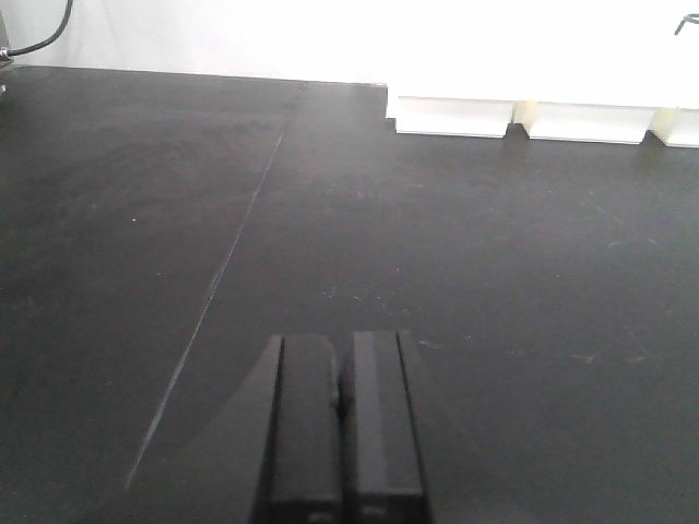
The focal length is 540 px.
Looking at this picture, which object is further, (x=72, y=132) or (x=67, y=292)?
(x=72, y=132)

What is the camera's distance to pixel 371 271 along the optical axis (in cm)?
40.5

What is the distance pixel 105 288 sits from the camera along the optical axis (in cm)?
38.1

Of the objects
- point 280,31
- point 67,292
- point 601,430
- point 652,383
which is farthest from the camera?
point 280,31

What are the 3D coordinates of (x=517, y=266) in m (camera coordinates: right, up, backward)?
(0.136, -0.021, -0.415)

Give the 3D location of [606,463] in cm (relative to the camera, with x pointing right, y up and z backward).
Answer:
(13.4, -11.3, -27.3)

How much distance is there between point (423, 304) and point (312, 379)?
28.4 cm

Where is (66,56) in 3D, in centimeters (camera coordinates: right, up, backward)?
(-42.3, 28.3, -84.1)

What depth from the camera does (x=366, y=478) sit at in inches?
2.91

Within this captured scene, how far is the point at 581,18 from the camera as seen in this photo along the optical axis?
0.75 meters

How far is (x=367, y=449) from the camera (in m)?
0.08

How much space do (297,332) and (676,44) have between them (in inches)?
23.70

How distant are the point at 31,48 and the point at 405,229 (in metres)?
0.67

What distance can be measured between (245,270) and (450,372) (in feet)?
0.55

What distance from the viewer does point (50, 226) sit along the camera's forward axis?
1.470 feet

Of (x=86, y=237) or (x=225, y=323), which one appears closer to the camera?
(x=225, y=323)

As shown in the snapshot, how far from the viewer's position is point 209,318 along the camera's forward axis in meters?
0.36

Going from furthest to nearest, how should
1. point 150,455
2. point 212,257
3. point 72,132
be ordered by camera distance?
point 72,132, point 212,257, point 150,455

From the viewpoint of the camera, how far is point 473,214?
0.48 metres

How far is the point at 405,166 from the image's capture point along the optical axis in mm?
564

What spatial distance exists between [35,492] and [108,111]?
1.748ft

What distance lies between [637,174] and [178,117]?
526mm

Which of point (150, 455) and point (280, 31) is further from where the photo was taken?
point (280, 31)
